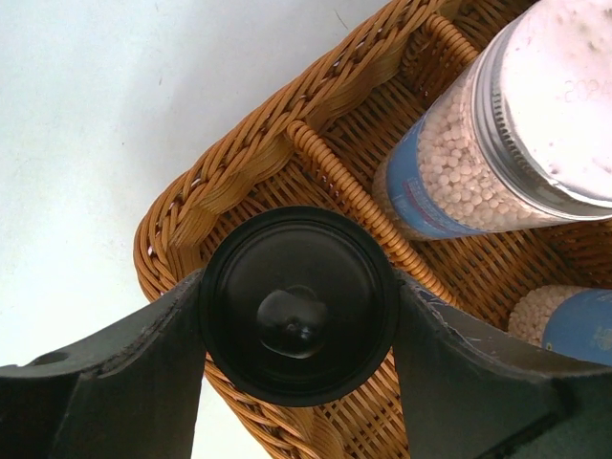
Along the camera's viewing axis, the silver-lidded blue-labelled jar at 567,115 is 9.7 cm out.
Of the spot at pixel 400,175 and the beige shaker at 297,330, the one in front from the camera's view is the beige shaker at 297,330.
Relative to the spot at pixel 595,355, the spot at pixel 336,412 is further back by 7.2 cm.
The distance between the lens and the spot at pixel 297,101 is 19.6 cm.
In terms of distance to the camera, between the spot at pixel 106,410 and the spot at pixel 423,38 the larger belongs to the spot at pixel 423,38.
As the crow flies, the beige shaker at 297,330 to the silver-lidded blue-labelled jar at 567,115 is 8.2 cm.
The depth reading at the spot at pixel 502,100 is 9.9 cm.
